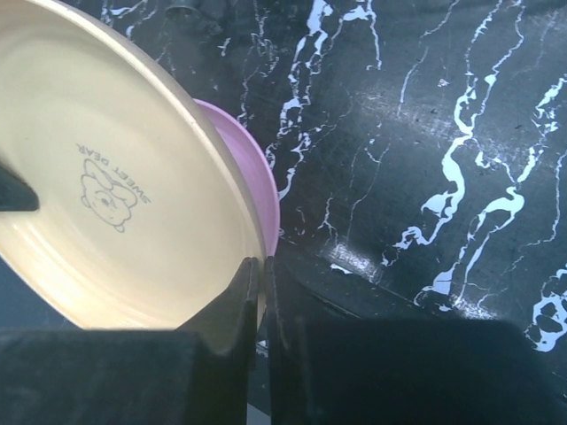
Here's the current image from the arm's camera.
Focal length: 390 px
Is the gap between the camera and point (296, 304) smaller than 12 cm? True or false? true
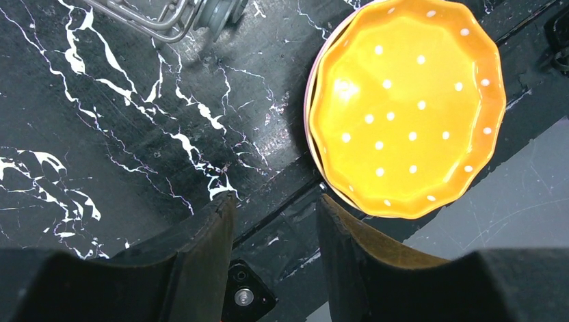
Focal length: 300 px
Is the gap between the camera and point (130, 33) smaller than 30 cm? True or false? true
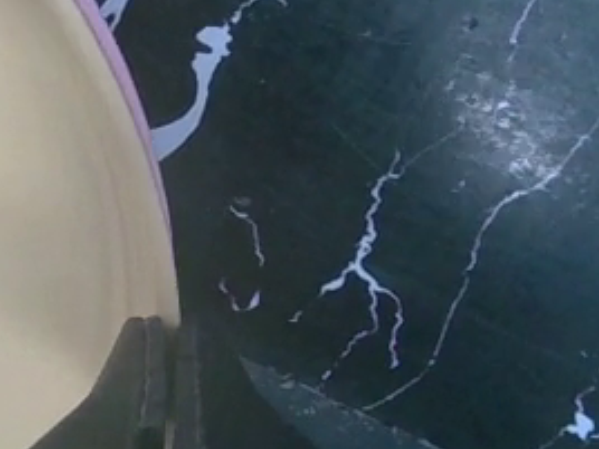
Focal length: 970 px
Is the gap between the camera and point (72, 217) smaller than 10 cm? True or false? false
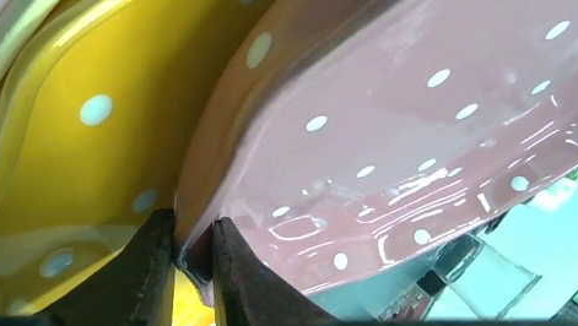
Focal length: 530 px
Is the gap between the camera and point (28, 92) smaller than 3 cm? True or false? false
